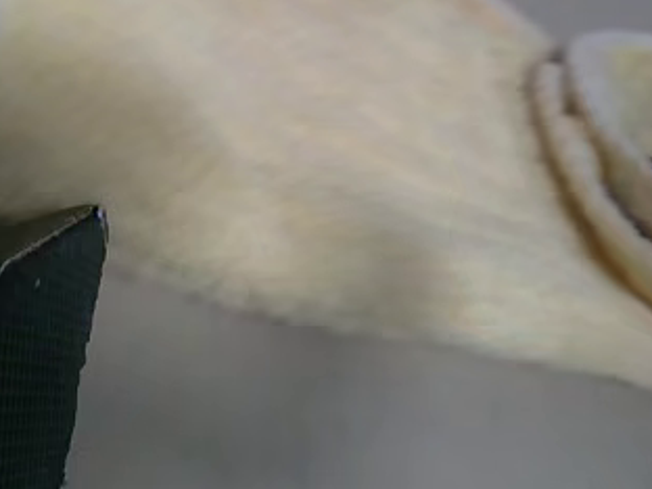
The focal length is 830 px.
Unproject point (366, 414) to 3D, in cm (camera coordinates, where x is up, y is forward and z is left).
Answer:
(-2.9, 14.7, -0.7)

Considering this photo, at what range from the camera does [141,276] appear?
11.6 cm

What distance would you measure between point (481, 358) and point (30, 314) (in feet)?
0.393

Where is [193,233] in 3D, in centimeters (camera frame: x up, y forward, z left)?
(0.2, 12.3, 2.0)

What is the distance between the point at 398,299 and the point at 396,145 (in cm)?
3.4

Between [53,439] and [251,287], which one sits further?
[251,287]

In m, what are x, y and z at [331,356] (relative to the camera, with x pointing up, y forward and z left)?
(-0.019, 0.144, -0.001)

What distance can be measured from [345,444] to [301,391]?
0.49 inches

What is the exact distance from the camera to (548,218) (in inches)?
8.12

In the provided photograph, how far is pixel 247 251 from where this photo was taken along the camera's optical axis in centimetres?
13.2

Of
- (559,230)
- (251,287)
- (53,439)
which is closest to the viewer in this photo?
(53,439)

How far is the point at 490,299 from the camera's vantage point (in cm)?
17.7

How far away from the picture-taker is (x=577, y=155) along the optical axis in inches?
8.63

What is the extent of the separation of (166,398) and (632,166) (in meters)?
0.153

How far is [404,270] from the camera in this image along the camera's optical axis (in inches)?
6.39

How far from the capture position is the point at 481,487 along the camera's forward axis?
165 mm

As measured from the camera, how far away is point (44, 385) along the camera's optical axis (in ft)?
0.270

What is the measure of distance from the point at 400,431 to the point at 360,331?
19mm

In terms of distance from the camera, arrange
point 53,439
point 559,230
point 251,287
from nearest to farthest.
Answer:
point 53,439 → point 251,287 → point 559,230

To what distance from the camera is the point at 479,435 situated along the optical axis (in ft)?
0.557

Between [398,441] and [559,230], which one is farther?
[559,230]

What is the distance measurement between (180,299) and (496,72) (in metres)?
0.135
